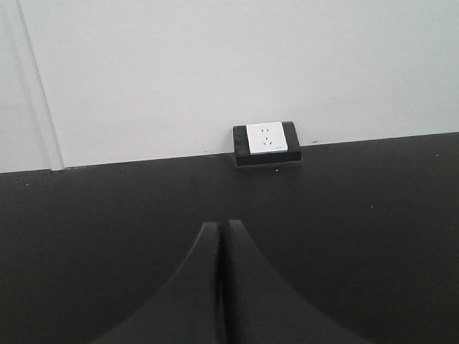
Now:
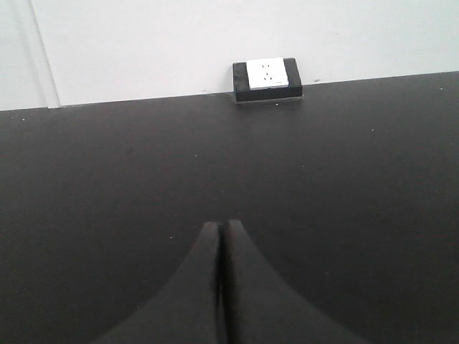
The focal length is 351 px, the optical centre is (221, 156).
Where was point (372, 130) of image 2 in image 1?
[371, 205]
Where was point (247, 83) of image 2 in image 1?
[247, 147]
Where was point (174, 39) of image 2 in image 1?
[176, 104]
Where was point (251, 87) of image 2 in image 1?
[251, 152]
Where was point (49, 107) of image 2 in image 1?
[53, 169]
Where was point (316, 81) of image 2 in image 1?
[314, 142]
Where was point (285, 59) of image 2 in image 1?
[283, 123]
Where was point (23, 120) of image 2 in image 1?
[26, 182]
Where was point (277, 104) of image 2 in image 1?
[277, 169]
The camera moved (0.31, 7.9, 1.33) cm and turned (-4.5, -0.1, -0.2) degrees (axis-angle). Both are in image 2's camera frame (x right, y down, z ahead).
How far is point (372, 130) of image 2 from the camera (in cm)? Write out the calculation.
Same point in image 1: (371, 205)
Lens distortion: small
Without the rotation = (371, 205) rotated by (4.5, 0.1, 0.2) degrees = (370, 178)
Shift in y = 178 - 130 = 48 px
Pixels from centre = 178 - 156 = 22 px
Depth = (focal length * move down - pixels from centre * move ahead) / shift = (351 * 7.9 - 22 * 1.33) / 48 = (2772.9 - 29.26) / 48 = 2743.64 / 48 = 57.2 cm
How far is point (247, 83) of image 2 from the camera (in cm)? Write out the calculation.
Same point in image 1: (247, 147)
Lens distortion: small
Without the rotation = (247, 147) rotated by (4.5, 0.1, 0.2) degrees = (248, 119)
Shift in y = 119 - 83 = 36 px
Pixels from centre = 119 - 156 = -37 px
Depth = (focal length * move down - pixels from centre * move ahead) / shift = (351 * 7.9 - (-37) * 1.33) / 36 = (2772.9 - (-49.21)) / 36 = 2822.11 / 36 = 78.4 cm
